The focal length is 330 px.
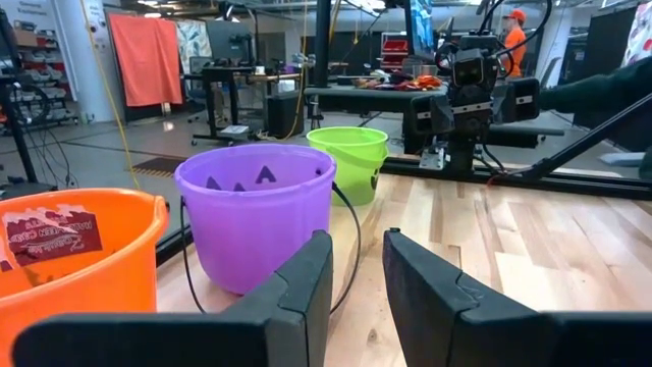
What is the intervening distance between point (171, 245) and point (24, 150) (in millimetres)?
3302

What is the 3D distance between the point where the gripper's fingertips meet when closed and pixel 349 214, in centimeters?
44.7

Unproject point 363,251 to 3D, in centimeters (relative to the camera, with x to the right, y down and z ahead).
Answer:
(4.6, 8.7, 44.9)

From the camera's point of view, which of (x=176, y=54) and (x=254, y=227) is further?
(x=176, y=54)

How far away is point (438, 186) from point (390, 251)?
0.62 m

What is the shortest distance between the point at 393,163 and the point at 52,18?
6.52 m

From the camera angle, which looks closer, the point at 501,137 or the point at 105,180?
the point at 501,137

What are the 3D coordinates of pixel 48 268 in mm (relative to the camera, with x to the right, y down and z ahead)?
(-212, 62, 247)

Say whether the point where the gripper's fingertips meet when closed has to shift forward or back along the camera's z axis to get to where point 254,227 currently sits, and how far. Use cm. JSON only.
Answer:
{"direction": "forward", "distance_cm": 18.9}

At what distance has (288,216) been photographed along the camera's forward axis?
30.5 cm

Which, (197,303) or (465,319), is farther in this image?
(197,303)

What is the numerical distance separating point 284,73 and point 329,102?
3.29 metres

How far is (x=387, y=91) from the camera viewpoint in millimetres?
1036

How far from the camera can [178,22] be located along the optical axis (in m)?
5.44

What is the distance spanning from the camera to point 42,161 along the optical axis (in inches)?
136.30

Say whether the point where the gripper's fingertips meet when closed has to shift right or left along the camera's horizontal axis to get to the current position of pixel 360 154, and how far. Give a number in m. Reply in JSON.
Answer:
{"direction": "right", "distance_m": 0.040}

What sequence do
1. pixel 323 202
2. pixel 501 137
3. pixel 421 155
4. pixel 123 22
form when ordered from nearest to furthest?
pixel 323 202 < pixel 421 155 < pixel 501 137 < pixel 123 22

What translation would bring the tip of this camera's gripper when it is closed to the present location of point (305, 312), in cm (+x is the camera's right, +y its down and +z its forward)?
(-1.4, 0.3, -5.1)

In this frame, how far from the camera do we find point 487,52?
1.702ft

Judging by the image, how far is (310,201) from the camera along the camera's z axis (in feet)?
1.03

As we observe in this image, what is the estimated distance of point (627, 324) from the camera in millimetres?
35

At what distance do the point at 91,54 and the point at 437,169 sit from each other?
640.3 cm

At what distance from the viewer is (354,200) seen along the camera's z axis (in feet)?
1.91

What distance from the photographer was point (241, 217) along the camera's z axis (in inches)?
11.48

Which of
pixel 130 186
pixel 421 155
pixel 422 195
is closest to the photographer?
pixel 422 195

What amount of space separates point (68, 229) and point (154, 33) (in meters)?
6.31

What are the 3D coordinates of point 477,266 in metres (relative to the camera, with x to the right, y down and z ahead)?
(0.187, 0.101, 0.415)
